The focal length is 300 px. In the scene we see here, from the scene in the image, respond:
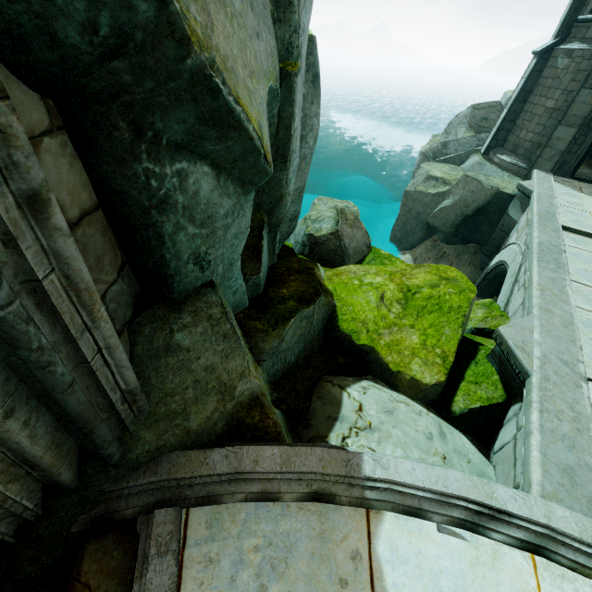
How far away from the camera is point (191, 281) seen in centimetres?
267

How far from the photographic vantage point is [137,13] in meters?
1.28

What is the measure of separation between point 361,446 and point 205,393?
2064mm

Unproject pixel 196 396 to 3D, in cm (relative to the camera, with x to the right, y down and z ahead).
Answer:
(-100, 101, 297)

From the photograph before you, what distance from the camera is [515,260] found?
26.6 ft

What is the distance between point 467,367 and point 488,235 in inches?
401

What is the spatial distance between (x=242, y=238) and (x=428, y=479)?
305cm

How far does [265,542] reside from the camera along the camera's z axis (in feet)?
8.45

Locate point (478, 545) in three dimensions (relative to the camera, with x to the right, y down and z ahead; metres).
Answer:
(1.66, 2.27, 2.70)

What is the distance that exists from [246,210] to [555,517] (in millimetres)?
4080

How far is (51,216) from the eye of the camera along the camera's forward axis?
1438mm

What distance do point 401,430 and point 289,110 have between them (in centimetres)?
438

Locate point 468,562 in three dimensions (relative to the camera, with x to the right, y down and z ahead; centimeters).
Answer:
(151, 234, 260)

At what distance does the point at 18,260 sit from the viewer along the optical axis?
56.5 inches

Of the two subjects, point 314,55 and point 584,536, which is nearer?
point 584,536

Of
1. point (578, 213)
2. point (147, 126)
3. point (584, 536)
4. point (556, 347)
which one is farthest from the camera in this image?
point (578, 213)

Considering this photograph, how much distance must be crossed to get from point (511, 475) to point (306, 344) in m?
3.12

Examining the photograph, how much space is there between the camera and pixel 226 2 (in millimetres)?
1786

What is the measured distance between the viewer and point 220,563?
2447mm

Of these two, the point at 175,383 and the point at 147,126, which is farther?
the point at 175,383

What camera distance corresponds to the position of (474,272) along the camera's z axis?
1334 cm

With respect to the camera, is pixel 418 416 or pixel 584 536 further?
pixel 418 416

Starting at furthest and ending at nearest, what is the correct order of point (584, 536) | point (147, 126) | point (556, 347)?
point (556, 347)
point (584, 536)
point (147, 126)
